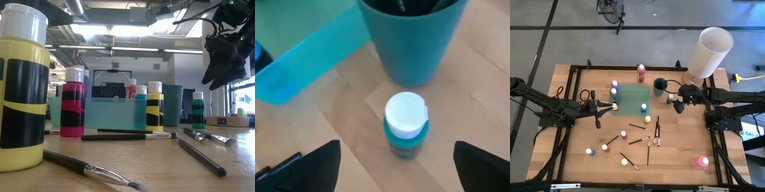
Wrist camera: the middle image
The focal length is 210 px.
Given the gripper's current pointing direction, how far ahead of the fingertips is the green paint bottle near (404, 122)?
About 2.3 centimeters, forward only.
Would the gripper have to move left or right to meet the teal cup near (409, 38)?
For the teal cup near (409, 38), it's right.
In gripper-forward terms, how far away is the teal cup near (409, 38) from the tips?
Around 5.9 centimeters forward.
